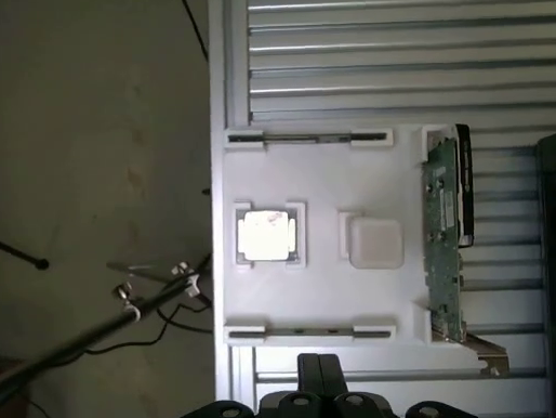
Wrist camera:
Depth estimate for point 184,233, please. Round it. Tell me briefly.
Its depth is about 127 centimeters.
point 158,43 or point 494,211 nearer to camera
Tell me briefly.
Point 494,211 is the nearer one.
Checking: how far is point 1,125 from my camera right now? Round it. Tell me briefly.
Somewhere near 135 centimeters.
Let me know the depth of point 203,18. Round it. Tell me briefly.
129 centimeters or so.
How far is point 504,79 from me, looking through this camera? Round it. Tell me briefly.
Point 504,79 sits about 38 centimeters away.
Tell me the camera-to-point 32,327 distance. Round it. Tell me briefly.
Point 32,327 sits about 131 centimeters away.
